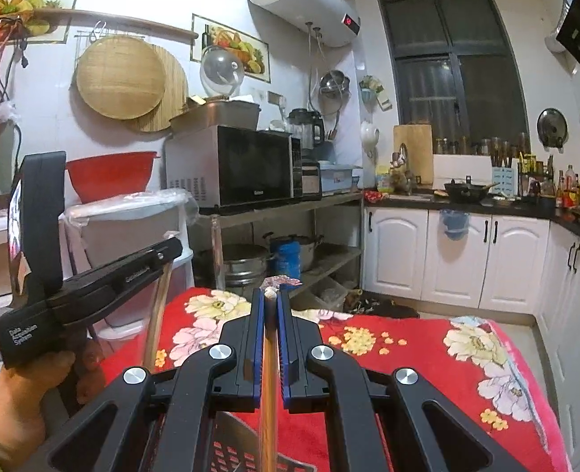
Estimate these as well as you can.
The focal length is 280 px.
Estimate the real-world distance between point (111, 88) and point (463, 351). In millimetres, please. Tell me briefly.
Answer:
Measured in 3D, the distance from point (111, 88) to point (463, 351) is 1231 millimetres.
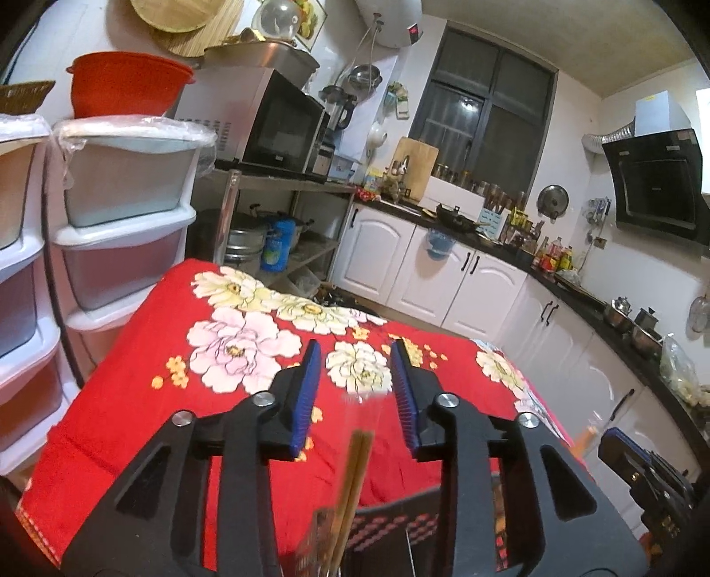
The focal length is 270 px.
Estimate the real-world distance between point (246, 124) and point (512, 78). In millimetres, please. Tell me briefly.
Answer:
Measured in 3D, the distance from point (246, 124) to point (512, 78) is 2518 millimetres.
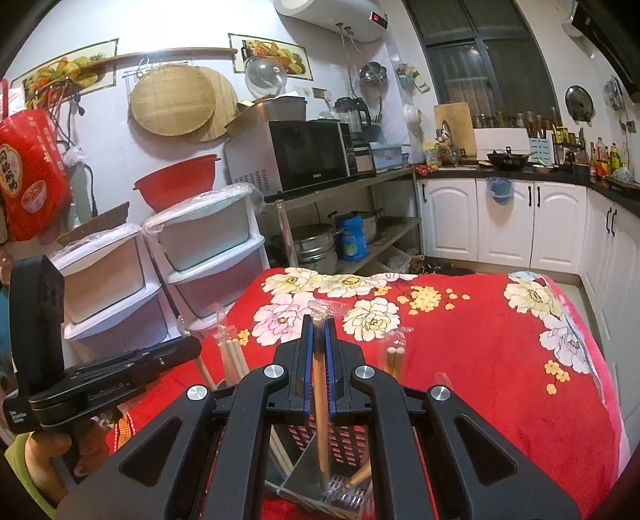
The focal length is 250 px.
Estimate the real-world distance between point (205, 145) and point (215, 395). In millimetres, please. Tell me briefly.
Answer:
Measured in 3D, the distance from point (205, 145) to point (215, 395) is 1060 millimetres.
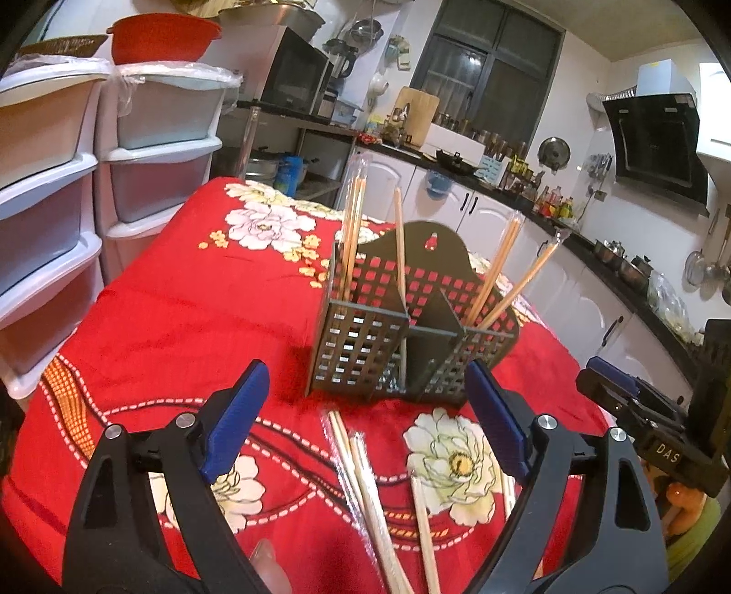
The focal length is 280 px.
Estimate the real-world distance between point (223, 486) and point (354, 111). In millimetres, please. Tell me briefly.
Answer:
Measured in 3D, the distance from point (223, 486) to point (354, 111) is 1851 millimetres.
